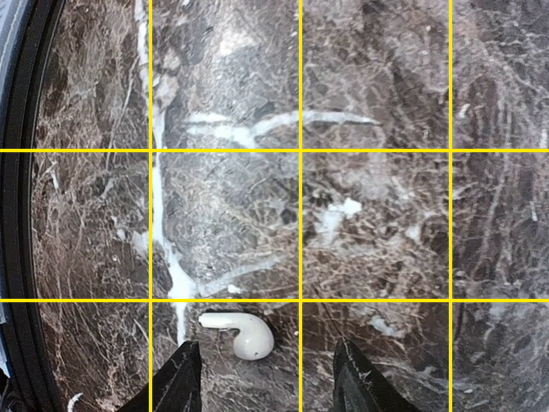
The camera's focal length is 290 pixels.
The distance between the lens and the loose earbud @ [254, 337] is 0.10 m.
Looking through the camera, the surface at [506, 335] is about 0.09 m away.
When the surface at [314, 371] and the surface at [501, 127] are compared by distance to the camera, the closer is the surface at [501, 127].
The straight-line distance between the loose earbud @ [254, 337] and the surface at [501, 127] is 0.12 m.
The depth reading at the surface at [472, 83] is 0.09 m.
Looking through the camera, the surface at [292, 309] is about 0.11 m away.
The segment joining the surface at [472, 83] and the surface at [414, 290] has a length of 0.08 m.
